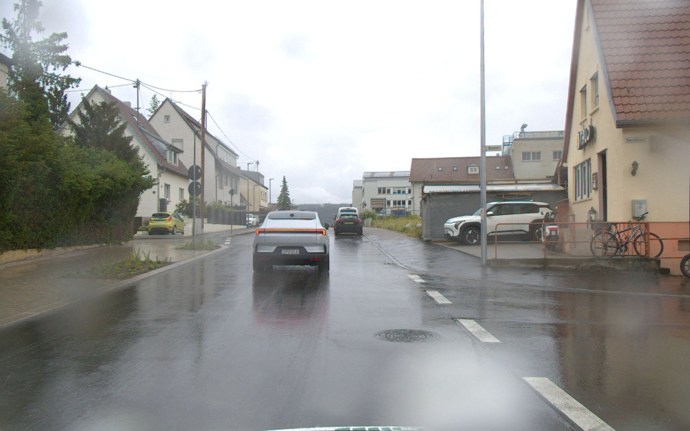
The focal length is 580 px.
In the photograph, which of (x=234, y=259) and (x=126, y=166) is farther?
(x=126, y=166)

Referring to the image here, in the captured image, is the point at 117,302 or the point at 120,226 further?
the point at 120,226

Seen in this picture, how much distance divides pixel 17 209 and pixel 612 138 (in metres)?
16.8

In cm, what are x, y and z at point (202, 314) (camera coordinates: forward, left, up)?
(855, 218, -143)

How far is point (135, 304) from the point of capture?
76.0 ft

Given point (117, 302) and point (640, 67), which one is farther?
point (117, 302)

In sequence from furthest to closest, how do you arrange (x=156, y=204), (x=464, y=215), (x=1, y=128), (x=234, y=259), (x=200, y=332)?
(x=156, y=204)
(x=464, y=215)
(x=1, y=128)
(x=234, y=259)
(x=200, y=332)

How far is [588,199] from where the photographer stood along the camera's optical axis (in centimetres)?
2050

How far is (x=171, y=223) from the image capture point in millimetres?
37365

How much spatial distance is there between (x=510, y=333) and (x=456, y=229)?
14.9 meters

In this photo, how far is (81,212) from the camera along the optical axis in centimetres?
1931

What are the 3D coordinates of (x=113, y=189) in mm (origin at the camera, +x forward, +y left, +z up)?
(20822, 8528, 786)

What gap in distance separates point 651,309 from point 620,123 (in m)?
4.76

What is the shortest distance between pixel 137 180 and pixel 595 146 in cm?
1682

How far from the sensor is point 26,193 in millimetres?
15419

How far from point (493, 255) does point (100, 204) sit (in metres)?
14.7

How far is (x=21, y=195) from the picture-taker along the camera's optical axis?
15.1 metres

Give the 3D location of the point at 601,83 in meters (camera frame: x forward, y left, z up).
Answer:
(18.36, -7.94, 3.87)

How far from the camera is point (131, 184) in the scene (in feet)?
71.5

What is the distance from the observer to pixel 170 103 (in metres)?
60.0

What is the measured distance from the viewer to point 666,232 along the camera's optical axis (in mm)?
15691

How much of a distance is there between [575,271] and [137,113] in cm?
3891

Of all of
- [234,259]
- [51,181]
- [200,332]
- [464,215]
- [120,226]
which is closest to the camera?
[200,332]
